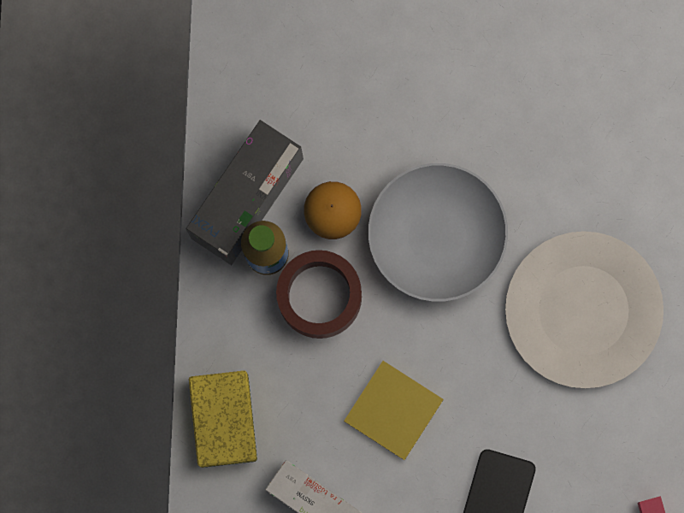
the depth at the bottle near (264, 247)?
Answer:
Roughly 3.18 m from the viewpoint.
the depth at the sponge near (222, 419)?
Answer:
Roughly 3.26 m from the viewpoint.
the depth at the plate near (584, 309)?
Answer:
Roughly 3.30 m from the viewpoint.
the depth at the bowl near (438, 232)?
Answer:
Roughly 3.32 m from the viewpoint.
the depth at the point at (425, 186)?
Answer:
Roughly 3.31 m from the viewpoint.
